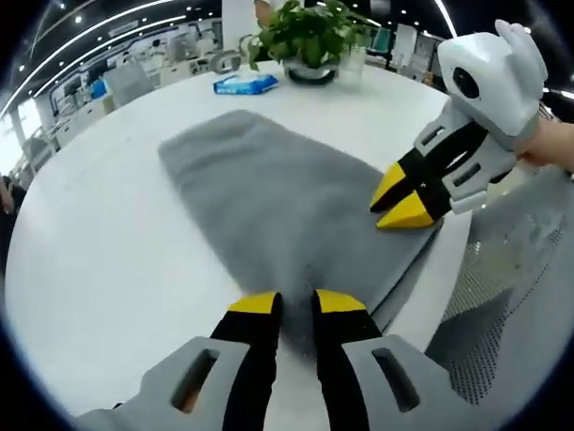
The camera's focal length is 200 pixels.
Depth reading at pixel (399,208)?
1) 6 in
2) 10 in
1

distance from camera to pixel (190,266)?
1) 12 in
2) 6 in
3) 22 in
2

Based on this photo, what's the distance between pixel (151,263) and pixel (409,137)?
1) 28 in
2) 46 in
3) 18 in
3

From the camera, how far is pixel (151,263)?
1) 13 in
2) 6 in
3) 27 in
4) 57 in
2

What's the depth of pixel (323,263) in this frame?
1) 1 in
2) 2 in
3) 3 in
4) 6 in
4

